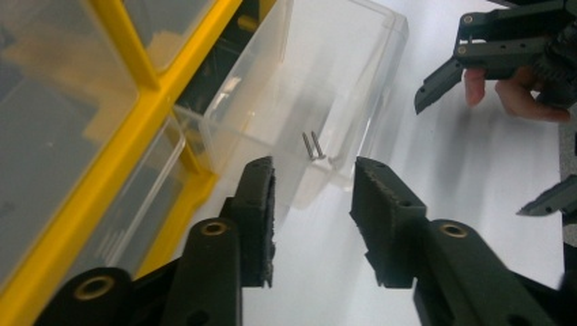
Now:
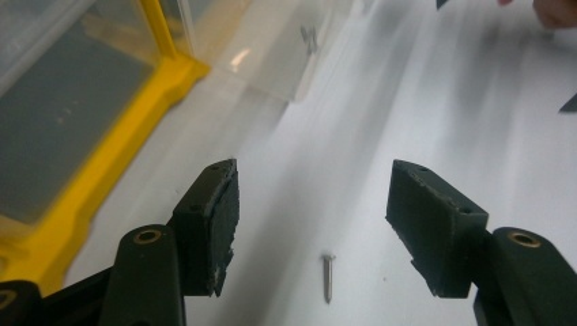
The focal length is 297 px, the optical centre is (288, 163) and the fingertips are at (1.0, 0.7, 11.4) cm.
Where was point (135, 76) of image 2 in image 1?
[170, 193]
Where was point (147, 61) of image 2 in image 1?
[178, 179]
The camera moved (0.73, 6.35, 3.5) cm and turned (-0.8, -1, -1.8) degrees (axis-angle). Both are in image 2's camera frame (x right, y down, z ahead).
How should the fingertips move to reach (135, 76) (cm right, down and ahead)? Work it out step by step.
Match in image 1: (170, 193)
Lens distortion: small
Without the rotation = (170, 193) rotated by (0.8, 1, 1.8) degrees = (175, 185)
Disparity in y = 185 - 76 = 109 px
Pixels from centre = 185 - 163 = 22 px
Depth = (focal length · move down - pixels from centre · move ahead) / disparity = (297 · 6.35 - 22 · 3.5) / 109 = (1885.95 - 77) / 109 = 1808.95 / 109 = 16.6 cm
Right of the camera ≈ -8.7 cm
Down from the camera ≈ -4.9 cm
Offset = (right, down, depth) - fingertips = (-8.7, -4.9, 16.6) - (1.0, 0.7, 11.4) = (-9.7, -5.6, 5.2) cm
Between the fingers? no
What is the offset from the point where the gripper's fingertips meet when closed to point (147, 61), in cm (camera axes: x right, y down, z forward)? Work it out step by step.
Match in image 1: (178, 179)
Lens distortion: small
Without the rotation = (178, 179) rotated by (0.8, 1, 1.8) degrees = (184, 171)
Disparity in y = 171 - 61 = 110 px
Pixels from centre = 171 - 163 = 8 px
Depth = (focal length · move down - pixels from centre · move ahead) / disparity = (297 · 6.35 - 8 · 3.5) / 110 = (1885.95 - 28) / 110 = 1857.95 / 110 = 16.9 cm
Right of the camera = (x - centre x) · depth / focal length = (147 - 288) · 16.9 / 297 = -8.0 cm
Down from the camera = (y - centre y) · depth / focal length = (61 - 163) · 16.9 / 297 = -5.8 cm
Offset = (right, down, depth) - fingertips = (-8.0, -5.8, 16.9) - (1.0, 0.7, 11.4) = (-9.0, -6.5, 5.5) cm
Between the fingers? no
